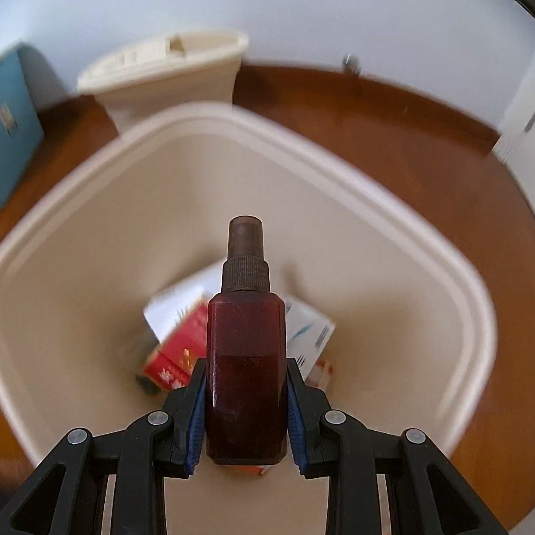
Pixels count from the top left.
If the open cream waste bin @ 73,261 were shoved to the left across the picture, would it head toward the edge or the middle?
the edge
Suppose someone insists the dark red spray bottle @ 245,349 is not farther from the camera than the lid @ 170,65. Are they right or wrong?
right
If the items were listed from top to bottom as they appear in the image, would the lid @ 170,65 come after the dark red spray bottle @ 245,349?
no
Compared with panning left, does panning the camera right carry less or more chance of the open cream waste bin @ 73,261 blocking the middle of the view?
less
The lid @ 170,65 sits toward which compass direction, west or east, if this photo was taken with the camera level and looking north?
west
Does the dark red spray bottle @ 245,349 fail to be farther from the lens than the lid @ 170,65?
yes
